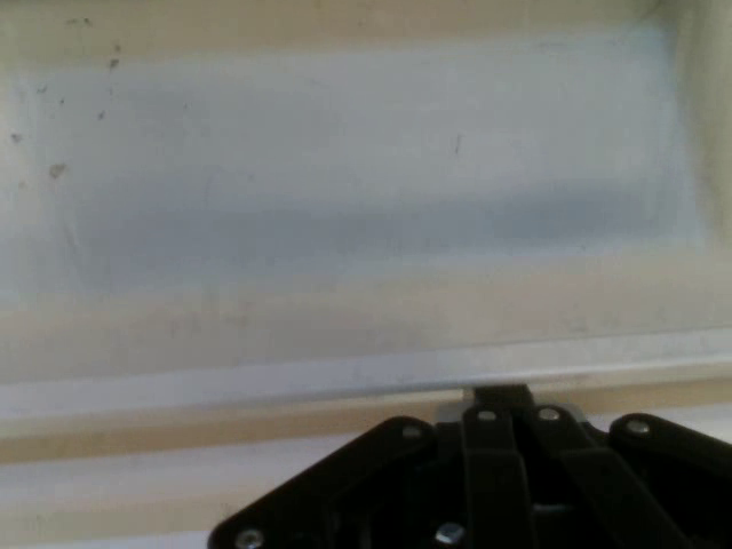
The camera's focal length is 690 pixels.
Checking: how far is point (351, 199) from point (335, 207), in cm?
About 0.8 cm.
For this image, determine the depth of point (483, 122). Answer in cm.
Close to 29.1 cm.
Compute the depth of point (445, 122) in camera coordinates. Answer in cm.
29.1 cm from the camera.
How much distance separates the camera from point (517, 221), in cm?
Roughly 29.5 cm.
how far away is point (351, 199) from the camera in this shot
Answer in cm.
I'd say 29.5 cm.
